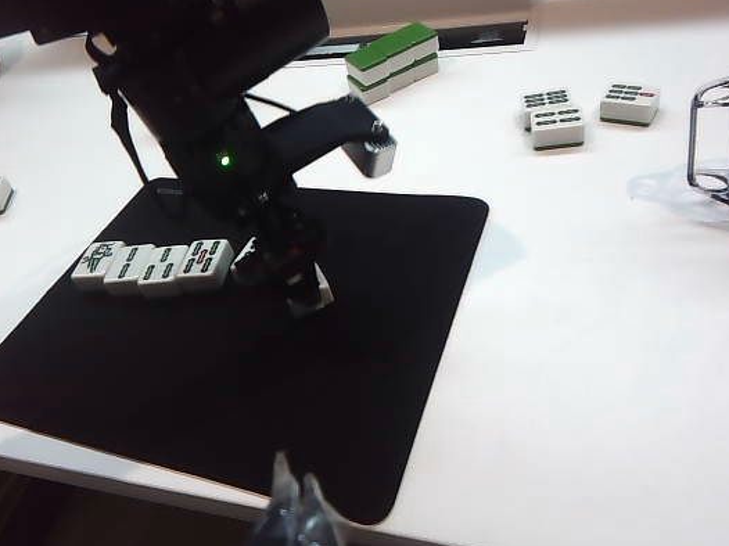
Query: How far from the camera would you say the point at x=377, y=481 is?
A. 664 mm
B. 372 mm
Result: B. 372 mm
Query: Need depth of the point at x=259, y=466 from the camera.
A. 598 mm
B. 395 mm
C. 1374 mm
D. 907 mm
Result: B. 395 mm
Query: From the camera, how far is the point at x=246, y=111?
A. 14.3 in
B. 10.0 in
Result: A. 14.3 in
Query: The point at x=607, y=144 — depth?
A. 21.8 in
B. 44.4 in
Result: A. 21.8 in
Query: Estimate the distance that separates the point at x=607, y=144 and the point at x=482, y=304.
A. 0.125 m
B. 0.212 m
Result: B. 0.212 m
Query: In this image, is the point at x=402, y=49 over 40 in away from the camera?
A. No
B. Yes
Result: A. No
